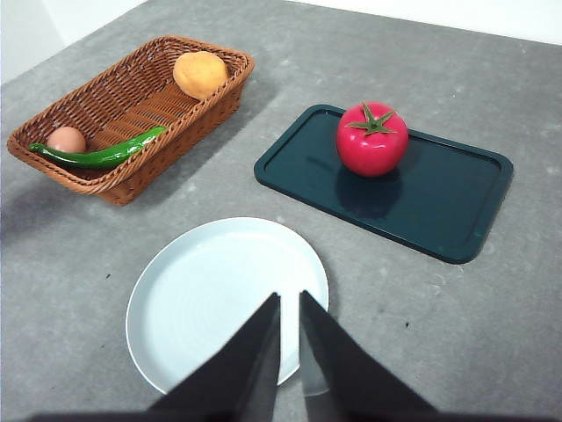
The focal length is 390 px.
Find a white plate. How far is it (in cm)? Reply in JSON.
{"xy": [204, 285], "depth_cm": 38.8}
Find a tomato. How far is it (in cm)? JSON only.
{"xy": [371, 135], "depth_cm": 41.6}
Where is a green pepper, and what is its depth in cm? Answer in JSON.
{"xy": [110, 157], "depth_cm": 48.1}
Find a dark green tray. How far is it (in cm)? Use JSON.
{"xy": [435, 204], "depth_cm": 42.5}
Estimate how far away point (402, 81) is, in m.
0.583
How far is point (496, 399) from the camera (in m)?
0.304
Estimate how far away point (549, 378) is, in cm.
30.9
